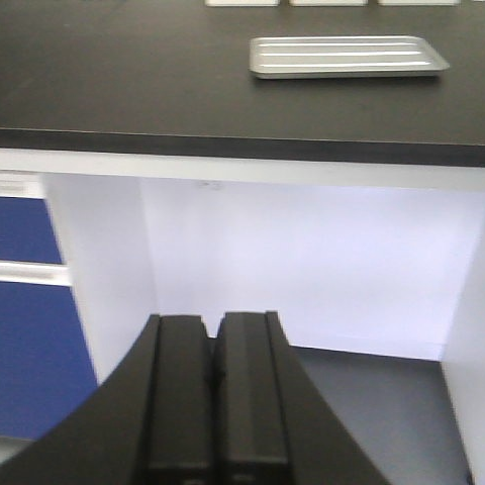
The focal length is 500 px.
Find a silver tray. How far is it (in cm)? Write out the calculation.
Position in the image: (366, 56)
Endpoints: (249, 58), (438, 55)
Span in the image = √((438 - 249)² + (58 - 55)²) = 189 px
True span ≈ 24.5 cm
Distance = focal length · true span / span in the image = 500 · 24.5 / 189 = 64.8 cm
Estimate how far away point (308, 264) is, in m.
1.092
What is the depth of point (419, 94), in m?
0.573
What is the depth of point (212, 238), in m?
1.093
